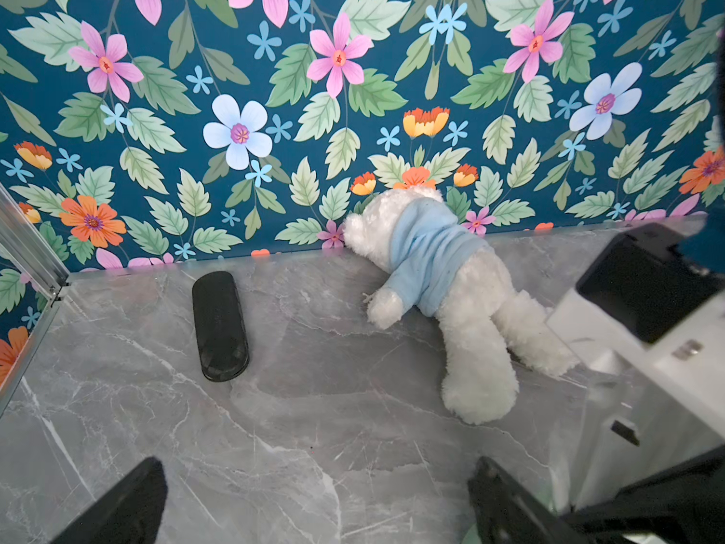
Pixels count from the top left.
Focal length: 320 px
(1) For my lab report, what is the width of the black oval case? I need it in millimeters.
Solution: ~61 mm.
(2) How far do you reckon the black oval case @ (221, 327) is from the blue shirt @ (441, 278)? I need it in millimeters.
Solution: ~271 mm.
